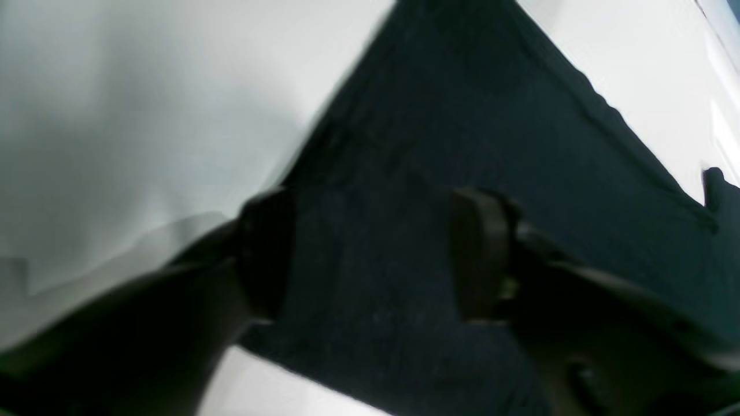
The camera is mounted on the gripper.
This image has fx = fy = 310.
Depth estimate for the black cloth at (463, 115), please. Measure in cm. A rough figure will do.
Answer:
About 24 cm.
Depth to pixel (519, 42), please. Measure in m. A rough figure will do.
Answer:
About 0.28 m.
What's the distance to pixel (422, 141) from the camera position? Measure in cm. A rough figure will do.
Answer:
About 21 cm.
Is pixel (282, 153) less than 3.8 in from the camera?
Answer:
No.
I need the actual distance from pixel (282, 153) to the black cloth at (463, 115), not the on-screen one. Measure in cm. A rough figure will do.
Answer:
About 14 cm.
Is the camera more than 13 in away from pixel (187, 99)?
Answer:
No.
